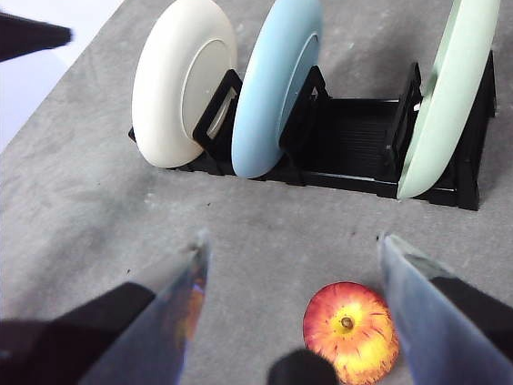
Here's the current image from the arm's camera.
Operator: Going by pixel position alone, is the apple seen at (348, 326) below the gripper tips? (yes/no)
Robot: Yes.
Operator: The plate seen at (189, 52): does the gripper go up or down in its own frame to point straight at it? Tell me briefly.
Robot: It's up in the gripper's frame.
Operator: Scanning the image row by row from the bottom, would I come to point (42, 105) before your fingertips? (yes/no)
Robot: No.
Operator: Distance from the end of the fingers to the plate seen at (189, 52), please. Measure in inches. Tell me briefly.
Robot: 13.1 inches from the fingertips.
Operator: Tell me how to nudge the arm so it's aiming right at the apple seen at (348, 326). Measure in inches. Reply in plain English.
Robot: 1.5 inches to the right and 5.6 inches down, then it's aligned.
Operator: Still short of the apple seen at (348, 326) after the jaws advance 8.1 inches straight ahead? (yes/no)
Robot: no
